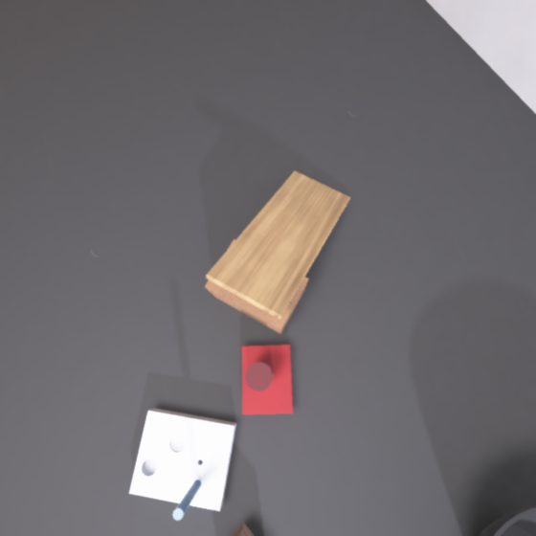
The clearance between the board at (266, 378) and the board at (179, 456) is 1.3 cm.
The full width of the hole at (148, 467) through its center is 1.6 cm.
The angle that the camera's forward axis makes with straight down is 15 degrees.
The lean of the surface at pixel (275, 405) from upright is 90 degrees.
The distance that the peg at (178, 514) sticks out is 6.6 cm.
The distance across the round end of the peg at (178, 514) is 0.8 cm.
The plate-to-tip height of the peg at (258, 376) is 4.2 cm.
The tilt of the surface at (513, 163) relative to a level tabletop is 0 degrees.
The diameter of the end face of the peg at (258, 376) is 2.7 cm.
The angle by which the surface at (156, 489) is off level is 0 degrees.
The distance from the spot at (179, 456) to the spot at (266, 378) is 12.5 cm.
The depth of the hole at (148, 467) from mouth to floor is 0.9 cm.
